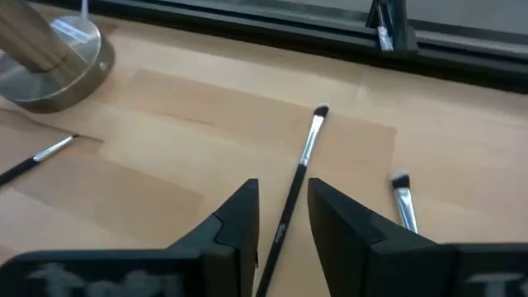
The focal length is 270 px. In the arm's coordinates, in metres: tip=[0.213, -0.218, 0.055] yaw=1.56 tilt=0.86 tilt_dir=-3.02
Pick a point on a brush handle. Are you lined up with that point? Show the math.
Brush handle: pixel (294, 185)
Spot straight below the gripper: (295, 226)
Offset right in the image ≈ 0.001 m
Offset up in the image ≈ 0.027 m
Image right, in the arm's axes = (cos(yaw), sin(yaw)) = (cos(1.56), sin(1.56)) = (0.011, 1.000)
Image up, in the arm's axes = (-sin(yaw), cos(yaw)) = (-1.000, 0.011)
Move = offset right * image right + offset up * image up = 0.001 * (0.011, 1.000) + 0.027 * (-1.000, 0.011) = (-0.027, 0.001) m
New position = tip + move = (0.213, -0.218) + (-0.027, 0.001) = (0.186, -0.217) m
Distance to move = sqrt((-0.027)^2 + 0.001^2) = 0.027 m
Lined up (within 0.02 m)? 0.027 >= 0.02, so no
